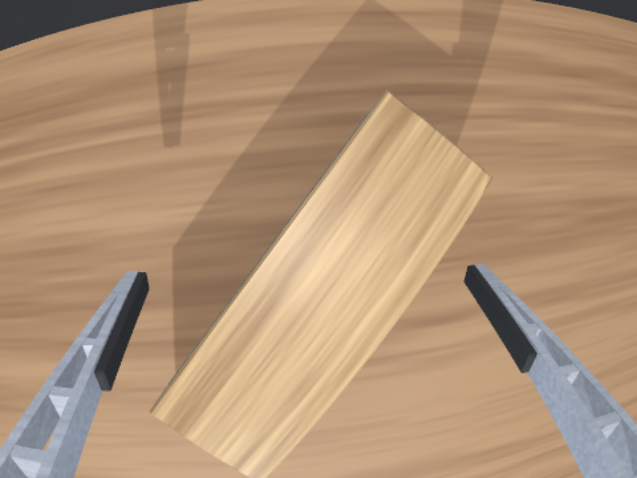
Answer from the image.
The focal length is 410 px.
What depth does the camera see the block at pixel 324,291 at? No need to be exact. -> 10 cm
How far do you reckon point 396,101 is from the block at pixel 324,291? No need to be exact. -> 5 cm
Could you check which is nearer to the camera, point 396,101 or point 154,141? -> Point 396,101
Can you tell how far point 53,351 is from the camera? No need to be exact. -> 12 cm
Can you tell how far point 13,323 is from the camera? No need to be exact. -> 12 cm
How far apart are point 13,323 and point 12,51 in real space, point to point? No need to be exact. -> 11 cm
